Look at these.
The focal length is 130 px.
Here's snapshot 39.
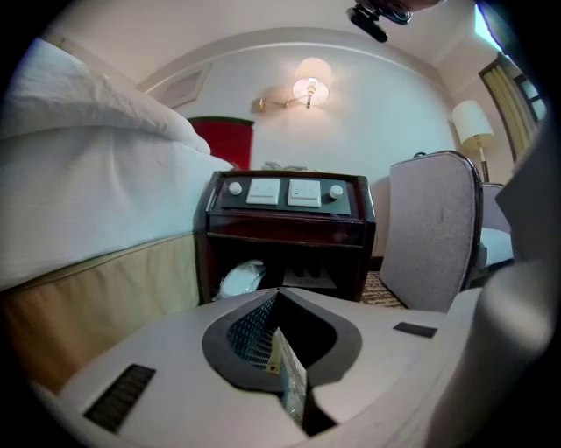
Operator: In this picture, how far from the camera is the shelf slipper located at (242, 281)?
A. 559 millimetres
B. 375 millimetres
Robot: B. 375 millimetres
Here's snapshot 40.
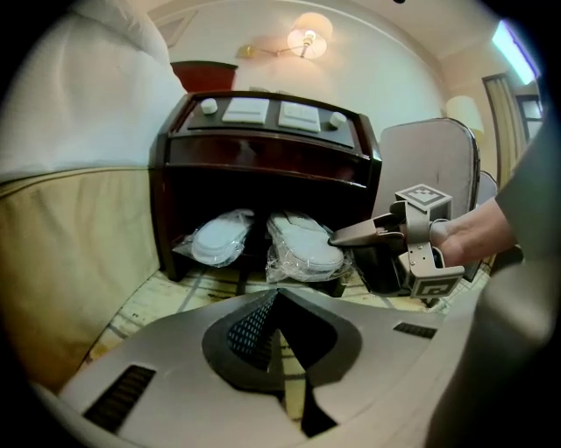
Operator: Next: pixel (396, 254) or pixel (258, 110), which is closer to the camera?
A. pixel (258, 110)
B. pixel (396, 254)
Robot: B. pixel (396, 254)
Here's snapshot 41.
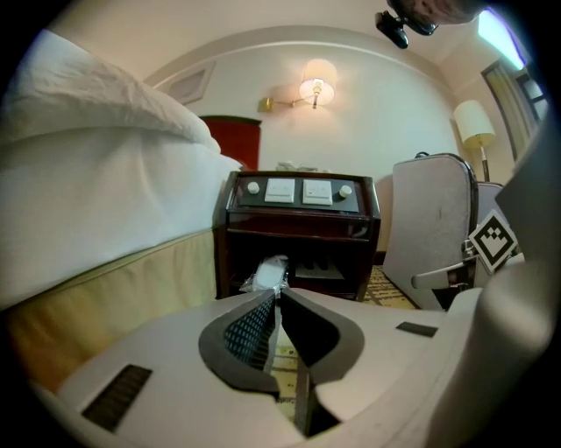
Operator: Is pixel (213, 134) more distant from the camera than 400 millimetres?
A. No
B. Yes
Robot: B. Yes
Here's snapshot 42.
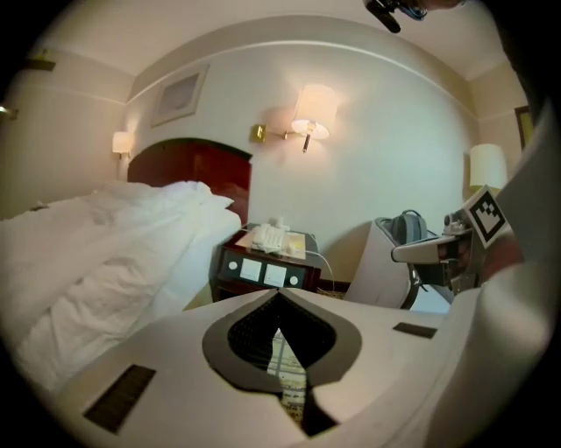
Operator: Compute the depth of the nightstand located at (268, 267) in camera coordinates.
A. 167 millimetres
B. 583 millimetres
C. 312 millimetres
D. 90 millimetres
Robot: B. 583 millimetres
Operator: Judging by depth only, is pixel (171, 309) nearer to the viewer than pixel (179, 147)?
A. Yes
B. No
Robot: A. Yes
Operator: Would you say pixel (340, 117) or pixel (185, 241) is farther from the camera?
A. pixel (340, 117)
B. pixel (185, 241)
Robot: A. pixel (340, 117)
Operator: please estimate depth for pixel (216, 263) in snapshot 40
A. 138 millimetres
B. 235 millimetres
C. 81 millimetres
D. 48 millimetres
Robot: B. 235 millimetres
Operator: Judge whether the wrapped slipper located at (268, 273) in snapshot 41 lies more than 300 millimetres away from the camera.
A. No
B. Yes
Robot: B. Yes
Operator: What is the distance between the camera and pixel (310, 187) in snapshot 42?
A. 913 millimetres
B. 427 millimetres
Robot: A. 913 millimetres
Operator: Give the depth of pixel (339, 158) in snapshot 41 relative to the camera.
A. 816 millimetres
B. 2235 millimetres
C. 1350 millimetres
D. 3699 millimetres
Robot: A. 816 millimetres
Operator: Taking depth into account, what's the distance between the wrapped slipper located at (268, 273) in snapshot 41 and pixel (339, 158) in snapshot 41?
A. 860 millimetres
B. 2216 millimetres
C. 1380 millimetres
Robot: A. 860 millimetres
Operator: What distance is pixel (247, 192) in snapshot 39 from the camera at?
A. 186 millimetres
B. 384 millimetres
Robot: B. 384 millimetres
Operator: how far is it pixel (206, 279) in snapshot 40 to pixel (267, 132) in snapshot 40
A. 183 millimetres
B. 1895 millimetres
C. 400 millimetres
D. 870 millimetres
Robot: C. 400 millimetres
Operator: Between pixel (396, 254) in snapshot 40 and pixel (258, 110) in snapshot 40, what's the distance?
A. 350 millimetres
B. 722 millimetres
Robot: A. 350 millimetres
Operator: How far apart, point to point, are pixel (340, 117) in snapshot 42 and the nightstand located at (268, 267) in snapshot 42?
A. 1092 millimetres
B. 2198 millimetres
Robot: A. 1092 millimetres
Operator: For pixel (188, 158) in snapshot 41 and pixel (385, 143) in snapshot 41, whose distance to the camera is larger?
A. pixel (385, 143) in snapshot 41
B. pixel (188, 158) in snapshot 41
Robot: A. pixel (385, 143) in snapshot 41
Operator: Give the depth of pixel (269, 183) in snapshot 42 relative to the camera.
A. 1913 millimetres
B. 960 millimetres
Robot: B. 960 millimetres
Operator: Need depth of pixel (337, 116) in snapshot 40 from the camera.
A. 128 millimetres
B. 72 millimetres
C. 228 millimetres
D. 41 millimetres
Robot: C. 228 millimetres
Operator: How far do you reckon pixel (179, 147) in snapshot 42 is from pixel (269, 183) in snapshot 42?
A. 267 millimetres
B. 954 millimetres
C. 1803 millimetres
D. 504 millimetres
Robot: B. 954 millimetres
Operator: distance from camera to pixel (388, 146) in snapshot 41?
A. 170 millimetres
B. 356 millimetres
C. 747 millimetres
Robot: C. 747 millimetres
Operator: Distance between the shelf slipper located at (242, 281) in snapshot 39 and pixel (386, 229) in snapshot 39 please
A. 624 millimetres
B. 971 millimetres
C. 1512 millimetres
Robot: B. 971 millimetres
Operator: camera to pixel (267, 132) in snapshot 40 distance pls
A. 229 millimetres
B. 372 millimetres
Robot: A. 229 millimetres
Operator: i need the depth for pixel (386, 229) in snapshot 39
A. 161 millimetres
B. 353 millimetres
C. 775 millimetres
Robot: C. 775 millimetres
